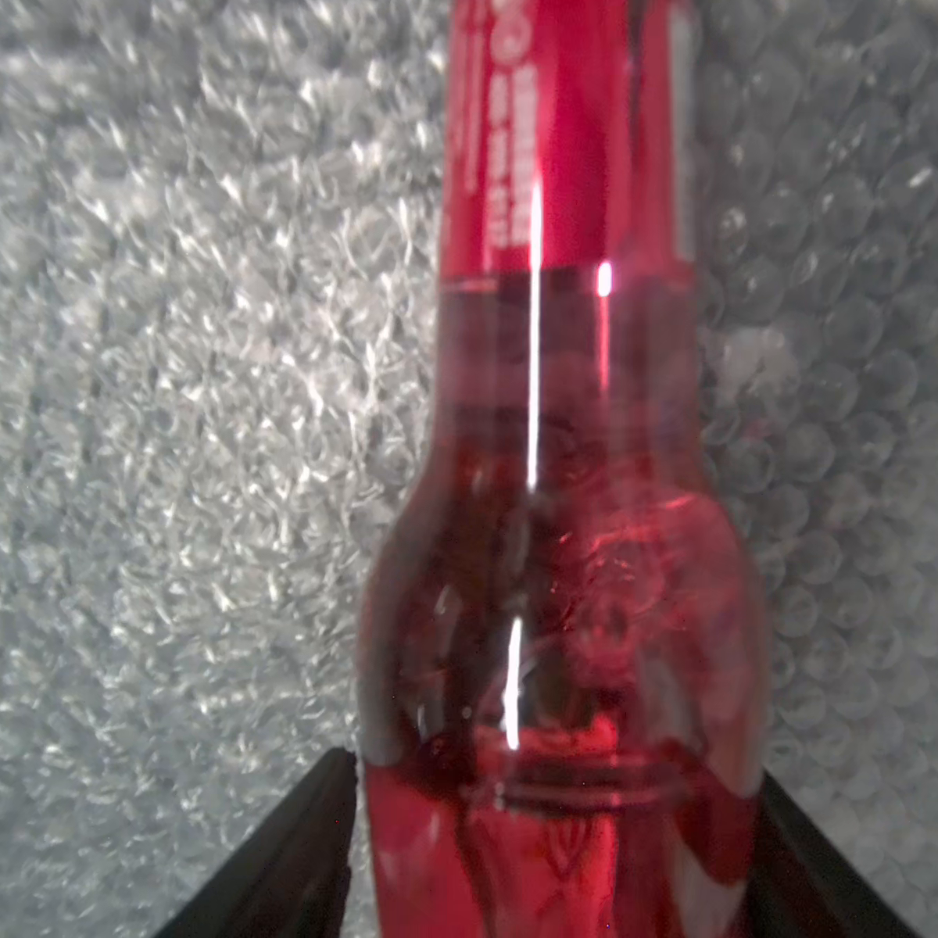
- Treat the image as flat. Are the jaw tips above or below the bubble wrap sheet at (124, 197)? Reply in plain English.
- The jaw tips appear below the bubble wrap sheet at (124, 197) in the image.
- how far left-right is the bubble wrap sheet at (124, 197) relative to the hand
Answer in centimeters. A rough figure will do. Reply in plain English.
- In the left-right direction, the bubble wrap sheet is displaced from the claw by 7cm to the left.
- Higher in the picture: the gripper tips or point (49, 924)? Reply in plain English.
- In the picture, the gripper tips appear higher than point (49, 924).
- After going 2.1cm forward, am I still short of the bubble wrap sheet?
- Yep.
